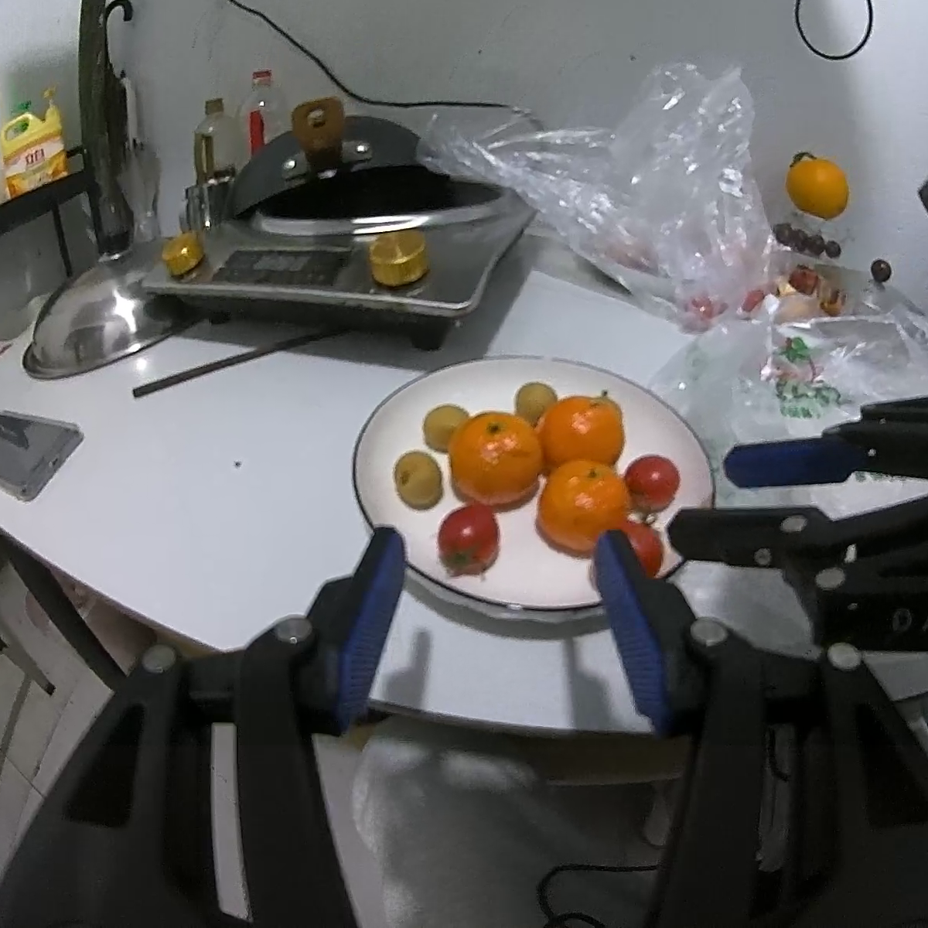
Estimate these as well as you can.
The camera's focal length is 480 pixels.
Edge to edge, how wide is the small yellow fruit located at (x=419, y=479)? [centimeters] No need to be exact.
2cm
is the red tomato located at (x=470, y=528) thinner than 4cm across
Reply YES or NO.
YES
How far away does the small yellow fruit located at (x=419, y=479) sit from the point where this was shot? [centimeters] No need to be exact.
22cm
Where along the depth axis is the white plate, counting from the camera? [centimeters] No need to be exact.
20cm
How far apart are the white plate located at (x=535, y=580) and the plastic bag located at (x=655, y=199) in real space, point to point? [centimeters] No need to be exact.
36cm
